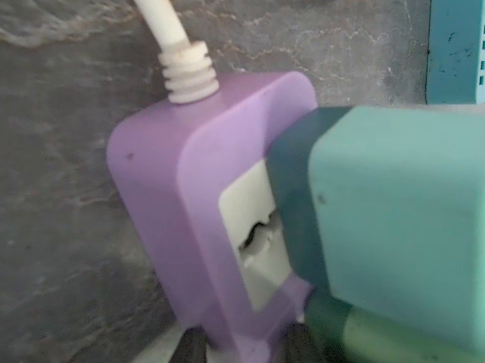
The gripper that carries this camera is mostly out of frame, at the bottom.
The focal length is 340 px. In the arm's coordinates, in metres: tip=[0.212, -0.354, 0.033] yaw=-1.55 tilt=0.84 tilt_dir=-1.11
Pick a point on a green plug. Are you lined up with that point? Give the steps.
Green plug: at (421, 358)
Spot straight below the gripper: (234, 348)
Error right in the picture: about 0.016 m
Error up in the picture: about 0.011 m (as if seen from straight overhead; perspective puts the point's pixel below the landing spot)
Picture right, in the arm's axes = (cos(yaw), sin(yaw)) = (cos(-1.55), sin(-1.55)) = (0.021, -1.000)
Picture up, in the arm's axes = (-sin(yaw), cos(yaw)) = (1.000, 0.021)
Move = error right * picture right + error up * picture up = 0.016 * (0.021, -1.000) + 0.011 * (1.000, 0.021) = (0.011, -0.016) m
Target = tip + move = (0.212, -0.354) + (0.011, -0.016) = (0.223, -0.370) m
Distance to move = sqrt(0.011^2 + (-0.016)^2) = 0.019 m
Lined up (within 0.02 m)? 0.019 < 0.02, so yes
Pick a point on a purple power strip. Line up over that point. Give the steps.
Purple power strip: at (193, 197)
Spot straight below the gripper: (234, 348)
Error right in the picture: about -0.021 m
Error up in the picture: about 0.046 m
Picture right, in the arm's axes = (cos(yaw), sin(yaw)) = (cos(-1.55), sin(-1.55)) = (0.021, -1.000)
Picture up, in the arm's axes = (-sin(yaw), cos(yaw)) = (1.000, 0.021)
Move = error right * picture right + error up * picture up = -0.021 * (0.021, -1.000) + 0.046 * (1.000, 0.021) = (0.046, 0.022) m
Target = tip + move = (0.212, -0.354) + (0.046, 0.022) = (0.258, -0.332) m
Distance to move = sqrt(0.046^2 + 0.022^2) = 0.051 m
Lined up already (within 0.02 m)? 0.051 >= 0.02, so no
